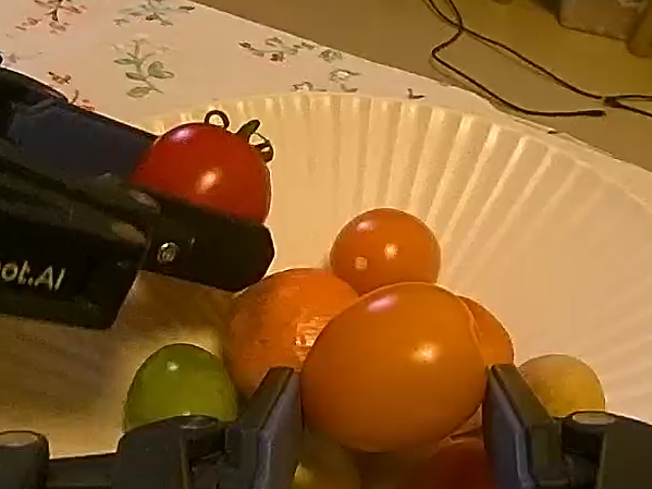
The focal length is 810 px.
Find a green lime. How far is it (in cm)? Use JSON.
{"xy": [181, 384], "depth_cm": 17.9}
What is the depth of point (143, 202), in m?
0.156
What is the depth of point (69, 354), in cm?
19.5
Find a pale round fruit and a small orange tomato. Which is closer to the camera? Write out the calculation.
Pale round fruit: pixel (564, 384), depth ~ 18.7 cm
Small orange tomato: pixel (384, 251), depth ~ 21.4 cm
Compare the depths: 18.7 < 21.4
Closer to the camera: pale round fruit
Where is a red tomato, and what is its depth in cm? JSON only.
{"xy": [205, 172], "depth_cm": 19.2}
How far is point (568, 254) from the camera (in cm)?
23.9
